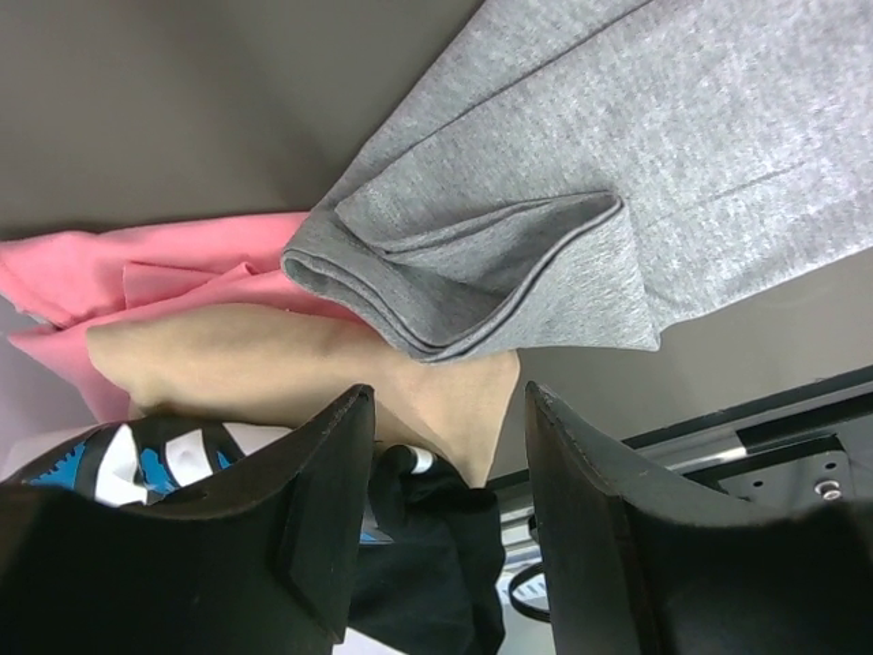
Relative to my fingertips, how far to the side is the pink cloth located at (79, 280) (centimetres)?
16.4 cm left
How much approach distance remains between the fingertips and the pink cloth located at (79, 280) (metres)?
0.085 m
